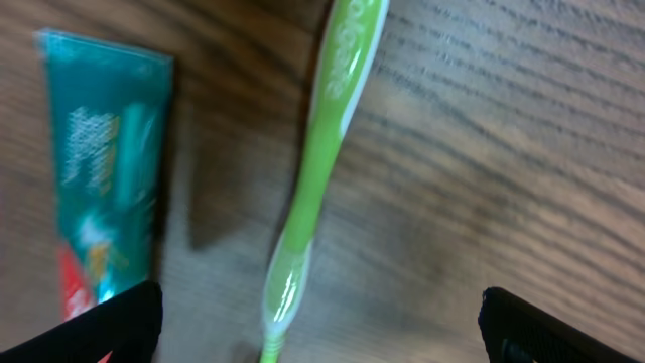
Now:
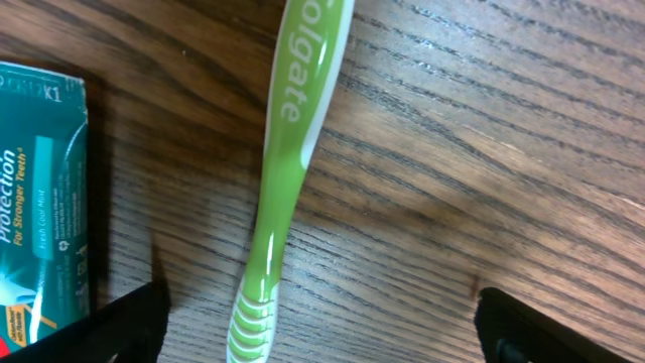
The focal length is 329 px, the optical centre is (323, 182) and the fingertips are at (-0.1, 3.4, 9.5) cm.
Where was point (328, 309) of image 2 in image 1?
[349, 274]
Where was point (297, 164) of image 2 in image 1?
[334, 139]
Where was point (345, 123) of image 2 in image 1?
[375, 104]
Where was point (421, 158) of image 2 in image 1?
[438, 137]
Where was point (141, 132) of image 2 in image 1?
[203, 106]
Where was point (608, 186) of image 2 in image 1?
[601, 168]
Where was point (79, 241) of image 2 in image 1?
[150, 193]
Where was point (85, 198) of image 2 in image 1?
[159, 158]
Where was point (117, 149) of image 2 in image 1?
[182, 119]
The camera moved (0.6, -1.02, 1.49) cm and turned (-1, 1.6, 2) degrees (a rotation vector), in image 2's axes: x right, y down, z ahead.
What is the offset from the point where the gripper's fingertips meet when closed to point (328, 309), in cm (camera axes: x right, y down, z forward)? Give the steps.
Same point in image 1: (349, 274)
Lens distortion: small
Without the rotation = (349, 274) rotated by (1, -1.6, -2) degrees = (343, 267)
Parallax in y = 267 − 309 = -42 px
Pixels from centre = 267 − 182 = 85 px
Depth = (focal length × move down − pixels from centre × move ahead) / parallax = (329 × (-1.02) − 85 × 1.49) / (-42) = (-335.58 − 126.65) / (-42) = -462.23 / (-42) = 11.0 cm
Right of the camera = (x − centre x) × depth / focal length = (328 − 323) × 11.0 / 329 = 0.2 cm
Down from the camera = (y − centre y) × depth / focal length = (309 − 182) × 11.0 / 329 = 4.2 cm
From the fingertips = (right, down, depth) − fingertips = (0.2, 4.2, 11.0) − (-0.1, 3.4, 9.5) = (0.3, 0.8, 1.5) cm
Would the fingertips close on that exact spot? maybe
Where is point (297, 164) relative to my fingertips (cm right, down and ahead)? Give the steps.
Same point in image 1: (334, 139)
Lens distortion: small
Without the rotation = (334, 139) rotated by (1, -1.6, -2) degrees = (323, 133)
Parallax in y = 133 − 164 = -31 px
Pixels from centre = 133 − 182 = -49 px
Depth = (focal length × move down − pixels from centre × move ahead) / parallax = (329 × (-1.02) − (-49) × 1.49) / (-31) = (-335.58 − (-73.01)) / (-31) = -262.57 / (-31) = 8.5 cm
Right of the camera = (x − centre x) × depth / focal length = (297 − 323) × 8.5 / 329 = -0.7 cm
Down from the camera = (y − centre y) × depth / focal length = (164 − 182) × 8.5 / 329 = -0.5 cm
From the fingertips = (right, down, depth) − fingertips = (-0.7, -0.5, 8.5) − (-0.1, 3.4, 9.5) = (-0.6, -3.9, -1.0) cm
Would the fingertips close on that exact spot? no
